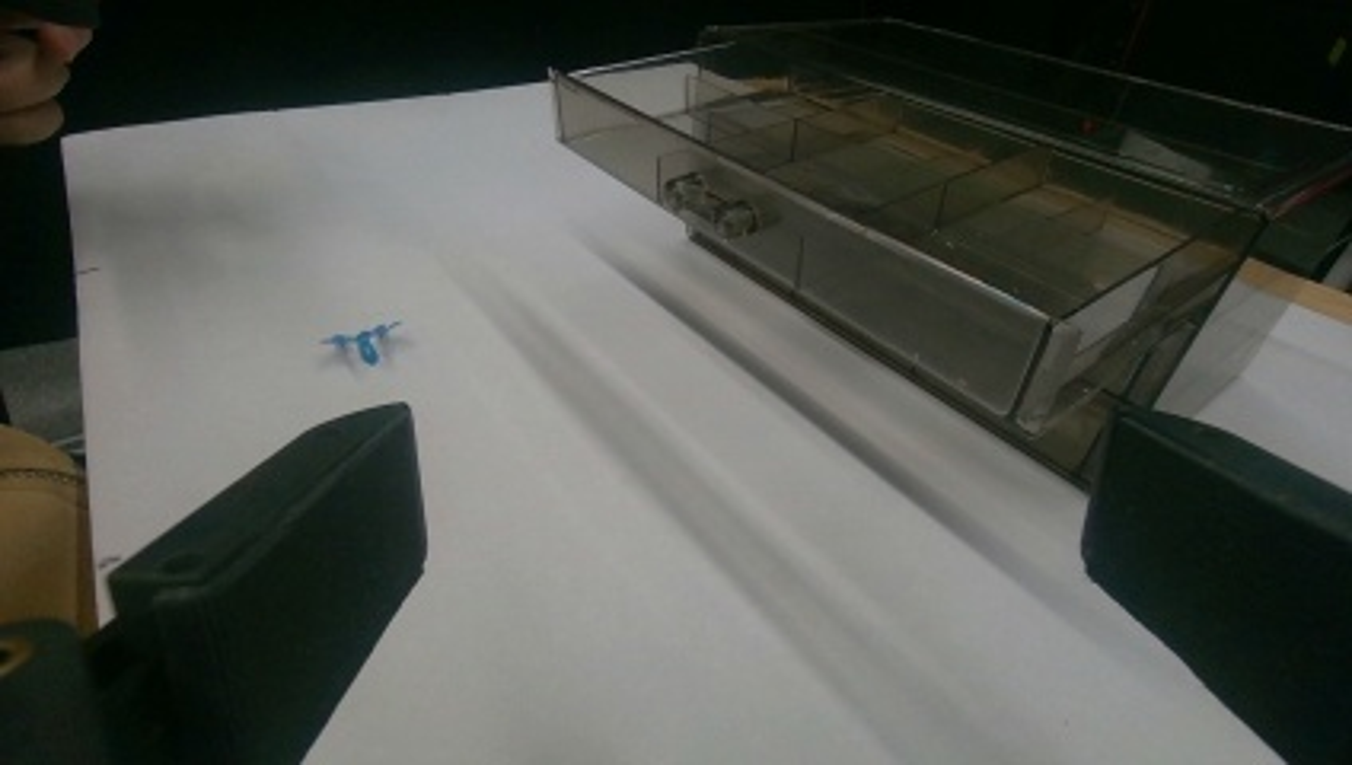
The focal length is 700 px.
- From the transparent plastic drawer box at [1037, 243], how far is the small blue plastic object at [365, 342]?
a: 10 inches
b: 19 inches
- a
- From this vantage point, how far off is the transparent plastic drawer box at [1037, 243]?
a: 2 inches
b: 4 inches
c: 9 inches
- c
